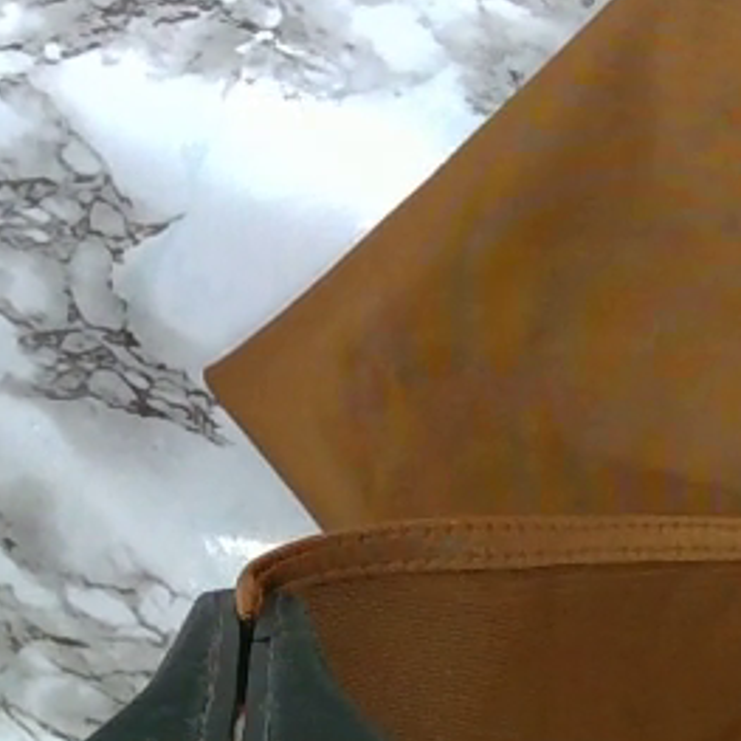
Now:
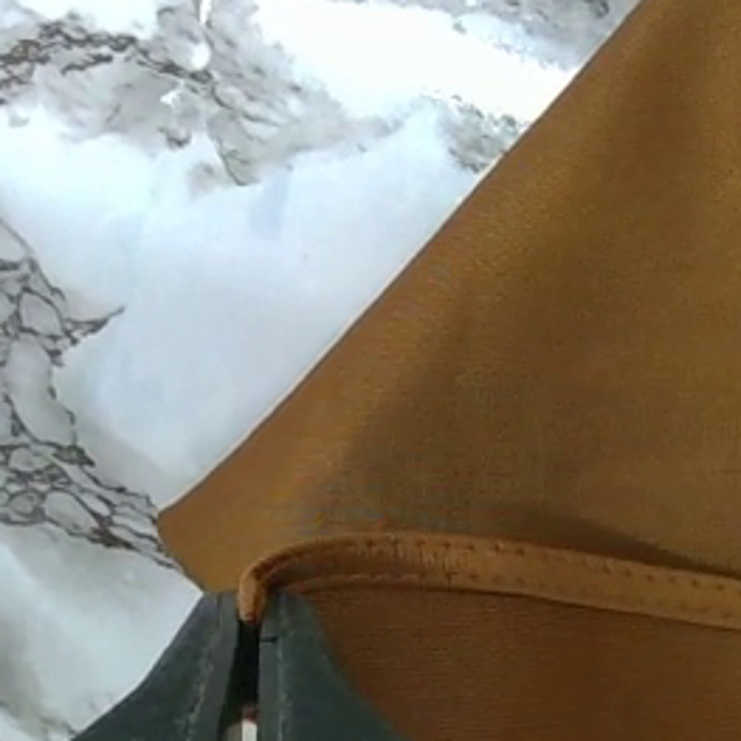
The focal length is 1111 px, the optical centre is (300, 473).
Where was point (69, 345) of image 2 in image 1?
[130, 245]
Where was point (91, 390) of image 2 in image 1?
[146, 283]
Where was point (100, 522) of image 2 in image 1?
[138, 395]
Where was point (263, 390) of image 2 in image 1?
[296, 282]
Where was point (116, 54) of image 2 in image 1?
[203, 13]
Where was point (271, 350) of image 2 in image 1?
[307, 250]
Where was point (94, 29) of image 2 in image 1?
out of view
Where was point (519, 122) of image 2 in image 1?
[520, 79]
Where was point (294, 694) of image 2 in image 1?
on the gripper
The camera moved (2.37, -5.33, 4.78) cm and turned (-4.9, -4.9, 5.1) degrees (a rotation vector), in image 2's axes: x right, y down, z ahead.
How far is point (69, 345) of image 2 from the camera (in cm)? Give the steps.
Match in image 1: (130, 245)
Lens distortion: small
With the camera's turn undone = (130, 245) rotated by (4.9, 4.9, -5.1) degrees = (200, 159)
Parallax in y = 159 - 345 = -186 px
Pixels from centre = 159 - 473 = -314 px
Depth = (focal length * move down - pixels from centre * move ahead) / parallax = (1111 * (-5.33) - (-314) * 4.78) / (-186) = (-5921.63 - (-1500.92)) / (-186) = -4420.71 / (-186) = 23.8 cm
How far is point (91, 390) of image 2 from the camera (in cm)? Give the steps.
Match in image 1: (146, 283)
Lens distortion: small
With the camera's turn undone = (146, 283) rotated by (4.9, 4.9, -5.1) degrees = (219, 196)
Parallax in y = 196 - 390 = -194 px
Pixels from centre = 196 - 473 = -277 px
Depth = (focal length * move down - pixels from centre * move ahead) / parallax = (1111 * (-5.33) - (-277) * 4.78) / (-194) = (-5921.63 - (-1324.06)) / (-194) = -4597.57 / (-194) = 23.7 cm
